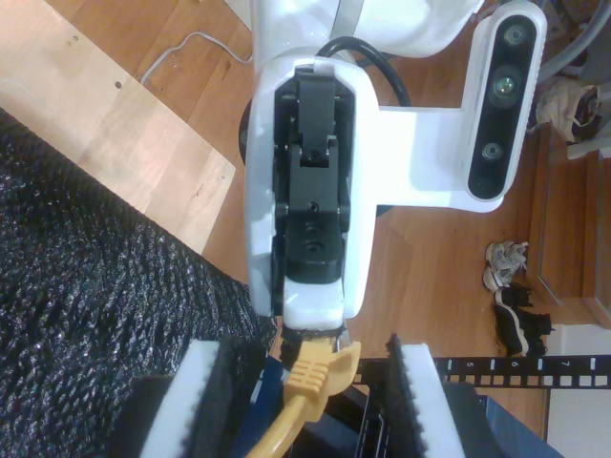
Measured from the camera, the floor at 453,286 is 336.2 cm away.
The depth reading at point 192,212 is 72.9 cm.
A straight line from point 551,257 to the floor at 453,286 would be 110.0 cm long.
